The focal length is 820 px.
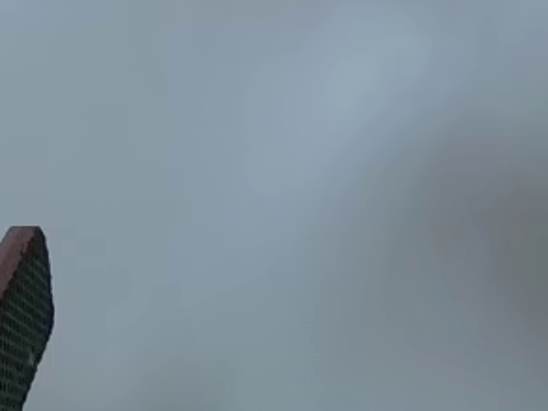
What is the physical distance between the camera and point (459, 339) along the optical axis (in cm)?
46.9

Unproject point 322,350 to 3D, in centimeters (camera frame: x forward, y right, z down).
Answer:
(43.7, 2.6, 7.7)

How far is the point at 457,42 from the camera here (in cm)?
54.1

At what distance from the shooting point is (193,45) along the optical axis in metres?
0.470

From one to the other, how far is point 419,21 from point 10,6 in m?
0.258

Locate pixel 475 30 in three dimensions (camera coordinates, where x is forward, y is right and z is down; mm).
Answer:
(551, 135, -117)

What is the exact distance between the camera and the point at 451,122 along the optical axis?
0.518m

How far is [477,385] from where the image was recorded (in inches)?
18.23

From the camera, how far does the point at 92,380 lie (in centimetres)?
38.8

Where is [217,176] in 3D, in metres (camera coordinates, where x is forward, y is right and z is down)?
(0.448, -0.031, -0.016)

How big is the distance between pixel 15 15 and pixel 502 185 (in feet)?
1.009

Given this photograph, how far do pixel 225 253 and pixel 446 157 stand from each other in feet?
0.526

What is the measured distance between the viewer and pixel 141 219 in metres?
0.424

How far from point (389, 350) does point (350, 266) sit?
0.167 feet

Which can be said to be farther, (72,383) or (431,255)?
(431,255)

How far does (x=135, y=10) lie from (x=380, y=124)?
0.161 metres

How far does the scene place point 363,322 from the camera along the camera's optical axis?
45.2 centimetres

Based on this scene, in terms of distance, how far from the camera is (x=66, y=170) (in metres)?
0.418

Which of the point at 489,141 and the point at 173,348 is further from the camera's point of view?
the point at 489,141

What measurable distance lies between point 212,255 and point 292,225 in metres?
0.051
